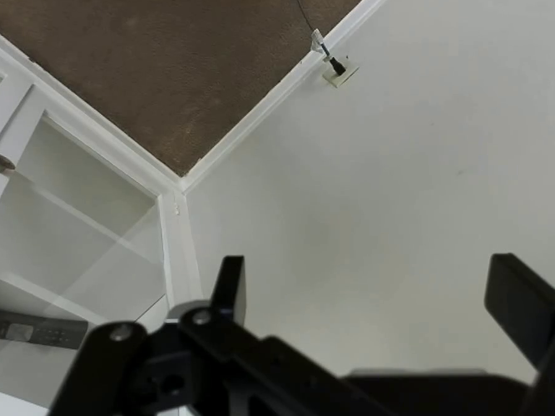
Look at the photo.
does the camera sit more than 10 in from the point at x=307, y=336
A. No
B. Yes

B

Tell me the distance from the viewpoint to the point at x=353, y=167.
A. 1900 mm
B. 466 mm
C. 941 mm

C

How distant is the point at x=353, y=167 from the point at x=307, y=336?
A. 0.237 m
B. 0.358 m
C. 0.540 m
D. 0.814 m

B

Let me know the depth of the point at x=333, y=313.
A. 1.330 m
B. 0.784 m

B

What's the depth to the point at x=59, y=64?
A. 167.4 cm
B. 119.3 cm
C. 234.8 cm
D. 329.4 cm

B

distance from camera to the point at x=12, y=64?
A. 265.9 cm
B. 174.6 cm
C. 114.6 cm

C

